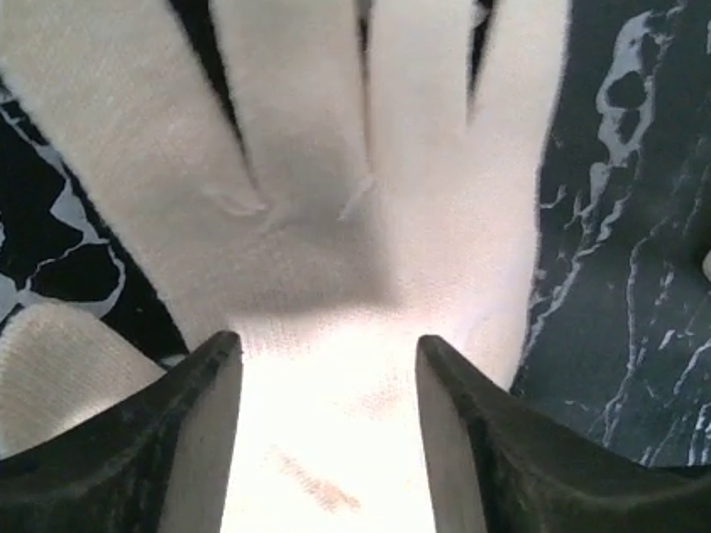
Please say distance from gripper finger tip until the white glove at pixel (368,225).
2.9 cm

